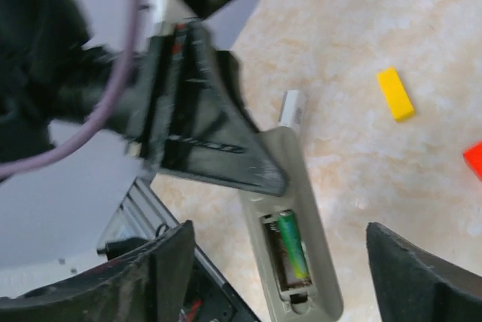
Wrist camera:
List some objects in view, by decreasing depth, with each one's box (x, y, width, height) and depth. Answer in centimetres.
- white plastic part: [279, 90, 28, 50], 47.8 cm
- yellow block: [377, 67, 38, 55], 40.4 cm
- green battery: [277, 210, 33, 69], 20.7 cm

